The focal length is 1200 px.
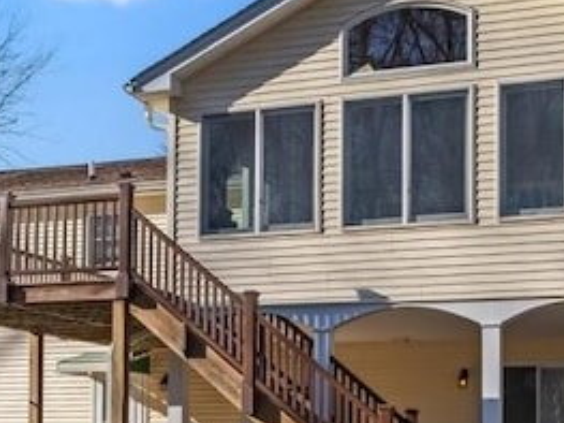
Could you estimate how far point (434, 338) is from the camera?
1561 cm

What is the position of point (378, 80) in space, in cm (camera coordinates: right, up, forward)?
(107, 145, 1343)

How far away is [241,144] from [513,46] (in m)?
3.31

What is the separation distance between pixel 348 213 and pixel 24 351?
6.81 metres

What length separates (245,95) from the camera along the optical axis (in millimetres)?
14005

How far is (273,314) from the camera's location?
44.1ft

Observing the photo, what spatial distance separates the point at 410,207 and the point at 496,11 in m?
2.29

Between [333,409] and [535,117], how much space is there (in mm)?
3768

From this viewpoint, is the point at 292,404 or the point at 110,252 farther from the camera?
the point at 110,252

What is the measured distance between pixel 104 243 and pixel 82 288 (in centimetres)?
117

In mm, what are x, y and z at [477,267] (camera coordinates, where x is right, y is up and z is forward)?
(2072, -593, 12742)

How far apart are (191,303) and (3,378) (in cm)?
674

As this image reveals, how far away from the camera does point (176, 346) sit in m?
12.2

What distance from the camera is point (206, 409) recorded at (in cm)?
1617

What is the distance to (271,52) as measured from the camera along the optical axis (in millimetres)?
13962

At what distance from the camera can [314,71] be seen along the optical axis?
1372 cm

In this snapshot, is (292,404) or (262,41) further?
(262,41)

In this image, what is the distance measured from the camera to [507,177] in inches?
503

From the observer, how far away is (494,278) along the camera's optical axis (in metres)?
12.7

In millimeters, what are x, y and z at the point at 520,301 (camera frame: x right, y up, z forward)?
(2490, -943, 12540)
